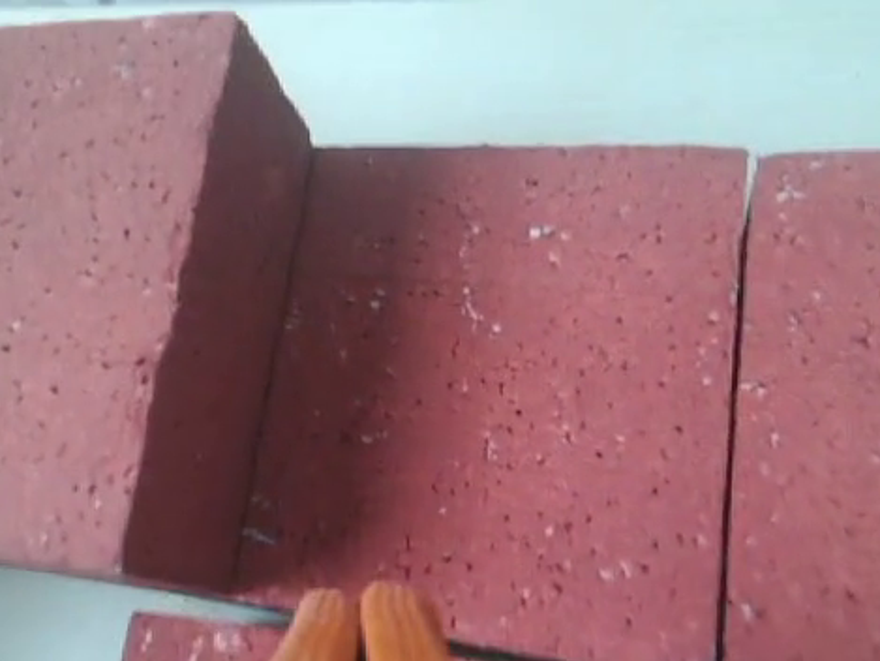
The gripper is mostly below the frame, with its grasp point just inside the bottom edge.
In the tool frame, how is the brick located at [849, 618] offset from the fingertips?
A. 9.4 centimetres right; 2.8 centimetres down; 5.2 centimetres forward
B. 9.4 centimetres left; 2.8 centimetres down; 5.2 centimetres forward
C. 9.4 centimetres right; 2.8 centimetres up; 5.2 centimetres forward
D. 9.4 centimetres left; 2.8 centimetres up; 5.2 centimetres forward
A
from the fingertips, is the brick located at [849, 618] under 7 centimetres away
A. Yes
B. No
B
